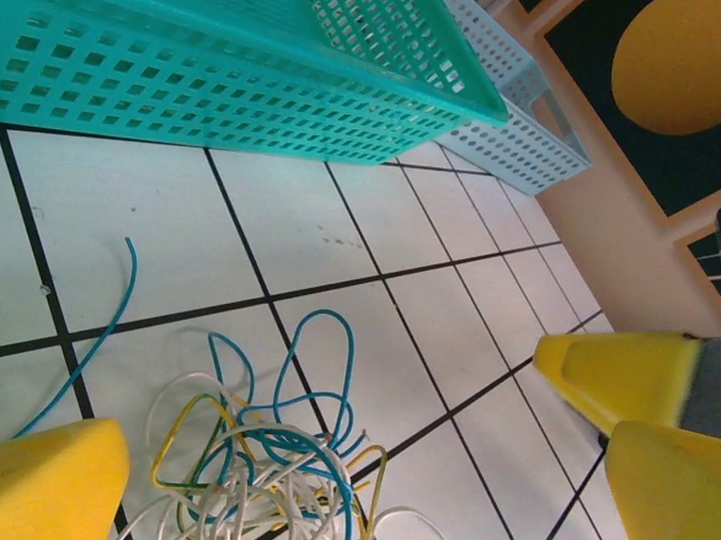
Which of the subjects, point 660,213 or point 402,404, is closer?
point 402,404

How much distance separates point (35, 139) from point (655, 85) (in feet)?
2.233

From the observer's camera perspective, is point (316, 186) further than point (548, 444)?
No

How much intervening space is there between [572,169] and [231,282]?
48.8 centimetres

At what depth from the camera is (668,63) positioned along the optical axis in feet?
1.981

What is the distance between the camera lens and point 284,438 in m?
0.192

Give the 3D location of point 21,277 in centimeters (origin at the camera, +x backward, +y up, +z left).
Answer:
(-18.1, -0.3, 12.8)

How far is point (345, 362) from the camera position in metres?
0.273

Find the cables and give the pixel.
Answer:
(262,474)

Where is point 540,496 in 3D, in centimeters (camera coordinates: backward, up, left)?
(-33.4, -15.6, -12.4)

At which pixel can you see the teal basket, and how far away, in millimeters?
(213,55), 192 millimeters

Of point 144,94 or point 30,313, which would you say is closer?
point 30,313

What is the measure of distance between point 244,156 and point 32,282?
148 mm

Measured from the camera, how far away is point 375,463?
253mm

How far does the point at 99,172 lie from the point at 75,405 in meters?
0.109

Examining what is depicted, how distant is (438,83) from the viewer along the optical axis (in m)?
0.376

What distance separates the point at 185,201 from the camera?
25.2 cm

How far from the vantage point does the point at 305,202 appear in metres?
0.318

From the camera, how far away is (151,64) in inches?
7.36
